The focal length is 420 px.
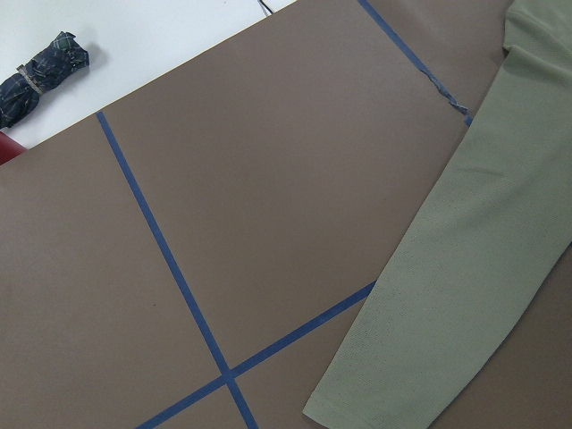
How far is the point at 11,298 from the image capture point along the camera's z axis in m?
0.510

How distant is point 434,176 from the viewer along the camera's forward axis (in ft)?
1.632

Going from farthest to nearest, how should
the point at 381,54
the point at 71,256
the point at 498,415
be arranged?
the point at 381,54 > the point at 71,256 > the point at 498,415

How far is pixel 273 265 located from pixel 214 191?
123 millimetres

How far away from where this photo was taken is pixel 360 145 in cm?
52.1

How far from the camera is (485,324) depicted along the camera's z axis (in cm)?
43.9

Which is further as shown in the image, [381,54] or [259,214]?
[381,54]

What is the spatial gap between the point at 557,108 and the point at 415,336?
331 millimetres

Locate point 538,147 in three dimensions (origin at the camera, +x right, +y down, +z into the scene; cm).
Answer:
(30.0, -8.3, 49.4)

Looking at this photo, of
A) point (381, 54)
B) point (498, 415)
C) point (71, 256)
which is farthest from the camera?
point (381, 54)

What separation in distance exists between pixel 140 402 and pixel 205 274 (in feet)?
0.504

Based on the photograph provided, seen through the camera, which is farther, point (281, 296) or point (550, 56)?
point (550, 56)

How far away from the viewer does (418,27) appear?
0.565m

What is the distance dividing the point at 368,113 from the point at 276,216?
0.179 meters

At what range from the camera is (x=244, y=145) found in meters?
0.539

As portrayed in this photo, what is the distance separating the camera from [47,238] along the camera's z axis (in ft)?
1.738

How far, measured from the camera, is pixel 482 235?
1.538ft

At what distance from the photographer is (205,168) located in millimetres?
535

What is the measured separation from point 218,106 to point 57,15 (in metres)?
0.467

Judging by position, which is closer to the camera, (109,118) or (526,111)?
(526,111)

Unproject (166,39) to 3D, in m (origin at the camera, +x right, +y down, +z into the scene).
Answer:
(-0.212, -0.313, 0.735)

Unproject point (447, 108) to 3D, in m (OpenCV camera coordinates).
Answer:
(0.202, -0.136, 0.523)

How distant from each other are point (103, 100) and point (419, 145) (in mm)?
525
